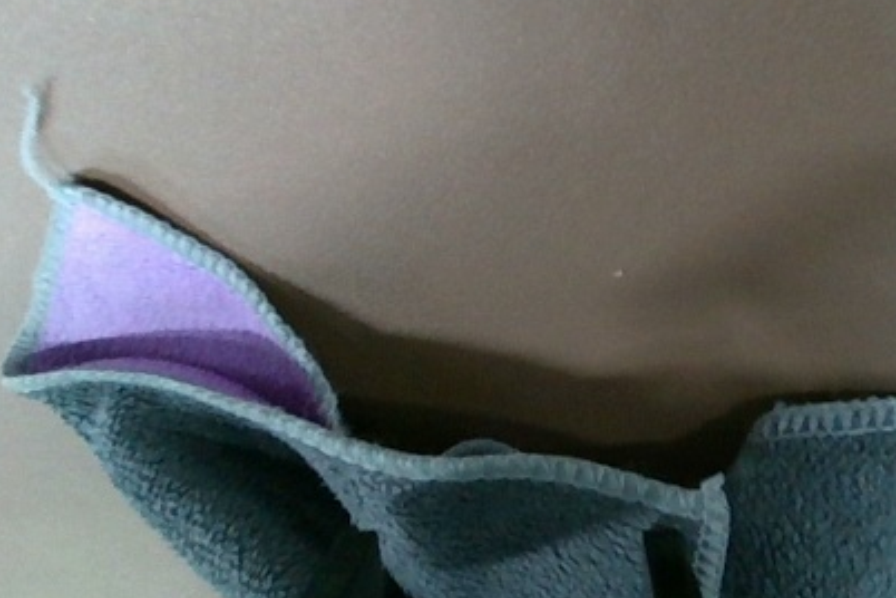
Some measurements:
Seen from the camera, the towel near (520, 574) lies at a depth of seventeen centimetres.
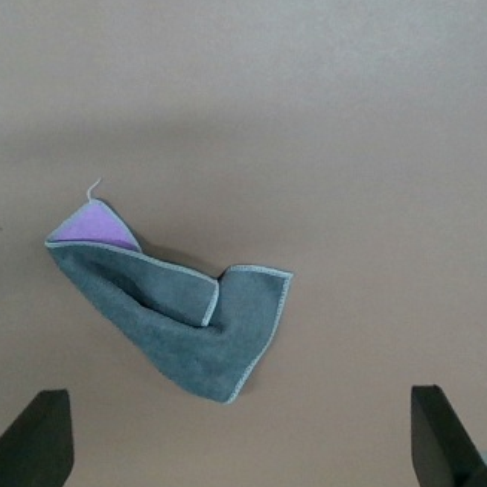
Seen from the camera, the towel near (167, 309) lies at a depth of fifty-four centimetres.
